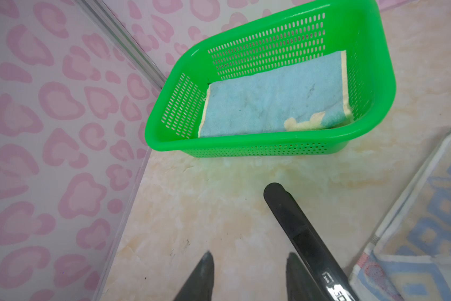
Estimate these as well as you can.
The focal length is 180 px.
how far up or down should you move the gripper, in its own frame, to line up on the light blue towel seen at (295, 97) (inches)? 1.7 in up
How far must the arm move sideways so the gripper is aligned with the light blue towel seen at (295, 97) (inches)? 3.1 in right
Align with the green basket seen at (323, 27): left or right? right
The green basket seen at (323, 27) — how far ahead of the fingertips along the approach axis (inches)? ~12.7 in
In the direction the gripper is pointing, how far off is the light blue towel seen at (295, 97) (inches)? ~9.4 in
